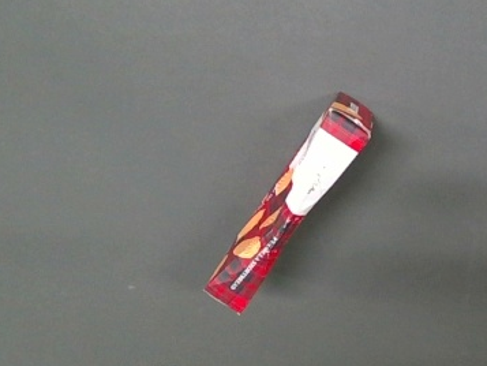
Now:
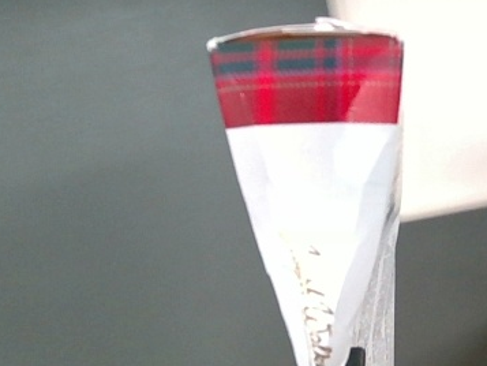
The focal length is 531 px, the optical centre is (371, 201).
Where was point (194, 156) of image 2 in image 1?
out of view
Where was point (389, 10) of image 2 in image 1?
out of view
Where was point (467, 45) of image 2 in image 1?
out of view
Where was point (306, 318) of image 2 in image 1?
moved
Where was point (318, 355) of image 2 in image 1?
moved
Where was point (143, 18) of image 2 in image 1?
out of view
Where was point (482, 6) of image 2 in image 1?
out of view
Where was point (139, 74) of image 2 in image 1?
out of view
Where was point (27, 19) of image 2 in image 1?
out of view
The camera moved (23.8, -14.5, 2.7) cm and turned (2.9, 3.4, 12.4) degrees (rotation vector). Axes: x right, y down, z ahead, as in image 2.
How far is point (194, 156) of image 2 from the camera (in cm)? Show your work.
Match in image 1: out of view, so can't triangulate
Depth ≈ 49.0 cm
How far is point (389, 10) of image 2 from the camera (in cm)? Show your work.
Match in image 1: out of view, so can't triangulate
Depth ≈ 47.0 cm
